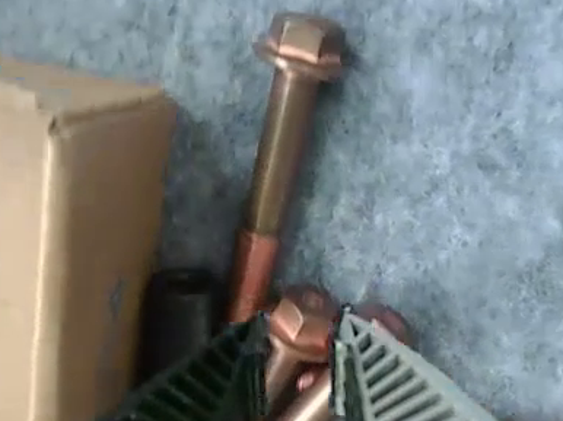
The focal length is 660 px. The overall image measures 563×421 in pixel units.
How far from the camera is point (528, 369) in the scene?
156mm

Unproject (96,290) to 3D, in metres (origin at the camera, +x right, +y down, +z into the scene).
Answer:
(-0.037, 0.016, 0.132)

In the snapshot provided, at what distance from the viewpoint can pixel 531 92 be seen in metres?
0.139

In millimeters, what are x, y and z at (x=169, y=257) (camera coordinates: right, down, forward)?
(-28, 12, 167)

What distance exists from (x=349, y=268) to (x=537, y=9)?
70mm

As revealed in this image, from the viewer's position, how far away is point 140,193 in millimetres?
145

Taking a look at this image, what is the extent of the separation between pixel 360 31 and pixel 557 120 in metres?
0.046

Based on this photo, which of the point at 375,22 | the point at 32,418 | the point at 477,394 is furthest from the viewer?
the point at 477,394

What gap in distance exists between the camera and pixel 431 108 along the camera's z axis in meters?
0.144

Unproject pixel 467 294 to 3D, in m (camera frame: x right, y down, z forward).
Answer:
(0.044, 0.020, 0.154)

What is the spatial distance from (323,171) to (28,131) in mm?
72

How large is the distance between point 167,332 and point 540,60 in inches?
4.05

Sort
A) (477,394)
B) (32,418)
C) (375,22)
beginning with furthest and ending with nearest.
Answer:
(477,394) > (375,22) > (32,418)

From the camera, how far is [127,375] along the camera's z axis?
161 millimetres

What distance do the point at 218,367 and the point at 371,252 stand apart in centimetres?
5.4

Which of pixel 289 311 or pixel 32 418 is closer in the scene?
pixel 32 418

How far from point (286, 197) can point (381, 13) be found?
4.4 cm

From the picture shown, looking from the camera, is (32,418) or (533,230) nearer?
(32,418)

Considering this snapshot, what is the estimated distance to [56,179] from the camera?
0.106 metres

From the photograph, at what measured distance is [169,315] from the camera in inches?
6.07

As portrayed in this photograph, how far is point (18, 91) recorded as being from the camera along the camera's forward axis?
10.7cm

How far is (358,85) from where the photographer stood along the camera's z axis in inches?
5.72

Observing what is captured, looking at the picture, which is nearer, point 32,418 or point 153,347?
point 32,418
